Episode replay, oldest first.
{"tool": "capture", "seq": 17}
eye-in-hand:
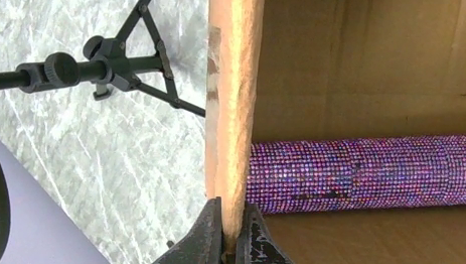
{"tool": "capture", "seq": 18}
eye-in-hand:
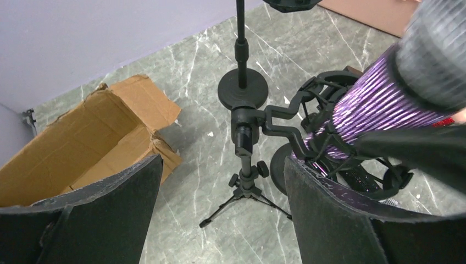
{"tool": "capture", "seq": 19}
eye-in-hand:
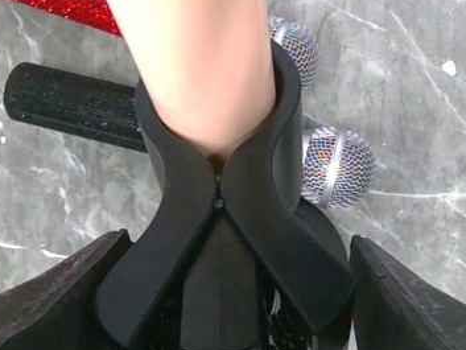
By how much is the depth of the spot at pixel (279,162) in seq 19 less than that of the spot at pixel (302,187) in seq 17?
5.7 cm.

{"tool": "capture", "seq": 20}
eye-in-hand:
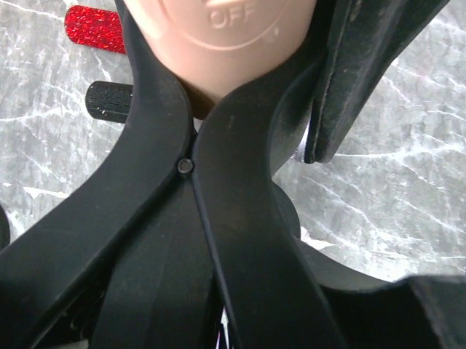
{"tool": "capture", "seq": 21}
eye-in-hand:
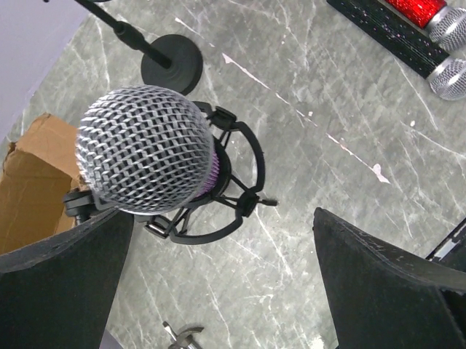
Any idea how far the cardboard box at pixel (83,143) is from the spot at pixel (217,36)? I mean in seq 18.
39.2 cm.

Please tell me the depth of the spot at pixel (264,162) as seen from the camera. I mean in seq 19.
14.9 cm.

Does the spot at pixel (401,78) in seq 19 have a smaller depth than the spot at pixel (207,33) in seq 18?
Yep.

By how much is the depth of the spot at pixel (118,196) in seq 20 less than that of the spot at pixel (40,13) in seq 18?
35.6 cm.

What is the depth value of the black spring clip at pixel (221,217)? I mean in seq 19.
14.3 cm.

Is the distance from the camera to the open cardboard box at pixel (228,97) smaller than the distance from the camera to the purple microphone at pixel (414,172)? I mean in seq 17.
Yep.

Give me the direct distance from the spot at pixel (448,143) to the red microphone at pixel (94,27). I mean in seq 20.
34.8 cm.

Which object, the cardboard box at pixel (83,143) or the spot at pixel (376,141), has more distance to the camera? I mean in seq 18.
The cardboard box at pixel (83,143).

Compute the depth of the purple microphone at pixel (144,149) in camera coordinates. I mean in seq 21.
10.8 cm.

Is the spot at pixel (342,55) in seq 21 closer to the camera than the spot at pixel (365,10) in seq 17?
Nope.

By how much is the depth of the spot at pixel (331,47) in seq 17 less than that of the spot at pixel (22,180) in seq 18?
13.5 cm.

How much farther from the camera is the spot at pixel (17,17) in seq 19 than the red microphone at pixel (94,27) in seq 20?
9.4 cm.

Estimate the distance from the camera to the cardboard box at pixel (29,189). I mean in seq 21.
50.7 cm.

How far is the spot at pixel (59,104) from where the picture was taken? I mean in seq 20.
34.1 cm.

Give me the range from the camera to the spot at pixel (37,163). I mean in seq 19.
39.1 cm.

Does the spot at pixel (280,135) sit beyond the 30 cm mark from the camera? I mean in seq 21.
Yep.

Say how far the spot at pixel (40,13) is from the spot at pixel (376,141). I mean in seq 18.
55.4 cm.

